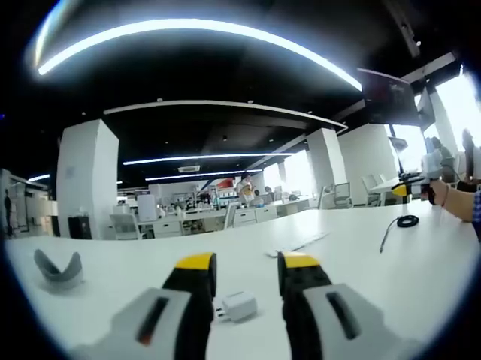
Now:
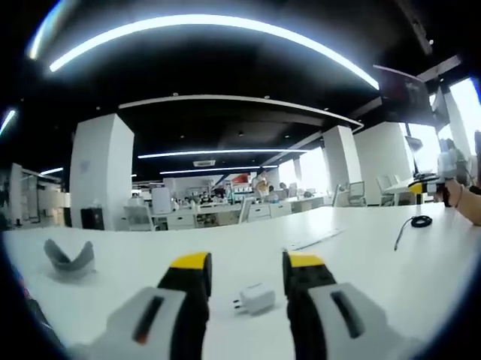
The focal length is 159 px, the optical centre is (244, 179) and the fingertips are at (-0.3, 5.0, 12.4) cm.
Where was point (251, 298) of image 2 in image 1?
[232, 307]
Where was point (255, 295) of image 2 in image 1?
[236, 303]
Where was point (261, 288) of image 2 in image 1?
[242, 296]
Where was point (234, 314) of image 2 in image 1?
[218, 322]
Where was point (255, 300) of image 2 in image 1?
[236, 308]
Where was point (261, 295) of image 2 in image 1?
[241, 304]
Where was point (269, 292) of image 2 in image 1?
[249, 301]
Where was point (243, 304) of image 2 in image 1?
[226, 312]
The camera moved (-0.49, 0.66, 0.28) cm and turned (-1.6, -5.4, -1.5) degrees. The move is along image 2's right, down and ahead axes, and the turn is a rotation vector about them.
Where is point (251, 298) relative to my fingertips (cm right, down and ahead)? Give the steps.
Match in image 1: (232, 307)
Lens distortion: too large to triangulate
Depth ≈ 17.9 cm
Right of the camera ≈ 1.0 cm
Down from the camera ≈ 16.9 cm
Offset = (right, down, depth) − fingertips = (1.0, 16.9, 17.9) − (-0.3, 5.0, 12.4) = (1.3, 11.9, 5.5) cm
Between the fingers? no
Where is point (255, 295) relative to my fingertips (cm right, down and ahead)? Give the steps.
Match in image 1: (236, 303)
Lens distortion: too large to triangulate
Depth ≈ 18.5 cm
Right of the camera ≈ 1.7 cm
Down from the camera ≈ 16.7 cm
Offset = (right, down, depth) − fingertips = (1.7, 16.7, 18.5) − (-0.3, 5.0, 12.4) = (2.0, 11.7, 6.1) cm
Between the fingers? no
